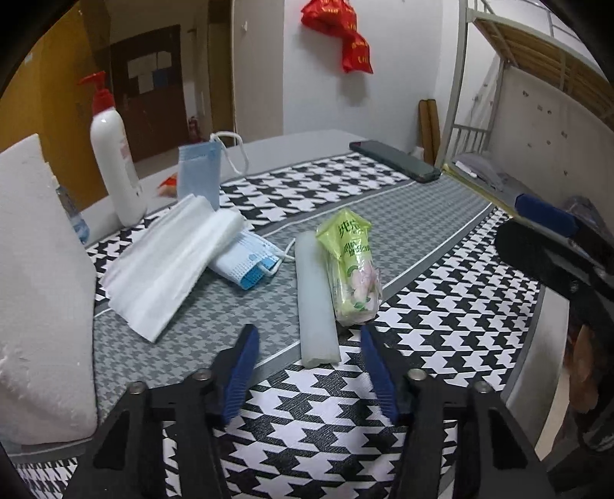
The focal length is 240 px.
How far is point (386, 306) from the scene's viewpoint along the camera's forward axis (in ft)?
0.522

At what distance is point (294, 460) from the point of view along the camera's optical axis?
9.0 cm

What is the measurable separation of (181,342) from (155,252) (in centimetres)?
7.3

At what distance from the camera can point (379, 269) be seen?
0.184 metres

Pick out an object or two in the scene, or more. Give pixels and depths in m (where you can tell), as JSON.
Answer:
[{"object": "bunk bed", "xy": [542, 52]}, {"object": "blue mask pack", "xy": [199, 172], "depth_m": 0.165}, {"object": "white folded tissue sheet", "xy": [169, 261], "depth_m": 0.153}, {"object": "white foam block", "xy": [42, 287]}, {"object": "pale foam strip", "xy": [315, 303], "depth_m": 0.151}, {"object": "white pump bottle", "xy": [115, 153]}]

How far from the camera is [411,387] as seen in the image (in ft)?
0.231

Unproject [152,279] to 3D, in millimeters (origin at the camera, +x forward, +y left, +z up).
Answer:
(147, 116, -9)

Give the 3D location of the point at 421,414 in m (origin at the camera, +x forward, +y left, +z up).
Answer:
(0.055, -0.034, -0.044)

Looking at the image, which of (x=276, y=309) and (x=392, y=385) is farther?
(x=276, y=309)

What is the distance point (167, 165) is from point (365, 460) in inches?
124.32

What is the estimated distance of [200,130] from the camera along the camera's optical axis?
2741 mm

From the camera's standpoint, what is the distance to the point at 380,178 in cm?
30.8

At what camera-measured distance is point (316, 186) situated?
0.277 meters

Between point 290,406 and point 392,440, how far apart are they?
0.197 feet

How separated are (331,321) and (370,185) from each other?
213 millimetres

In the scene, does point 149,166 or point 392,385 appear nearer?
point 392,385

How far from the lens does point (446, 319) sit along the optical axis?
150 mm

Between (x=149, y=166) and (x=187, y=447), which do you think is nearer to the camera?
(x=187, y=447)
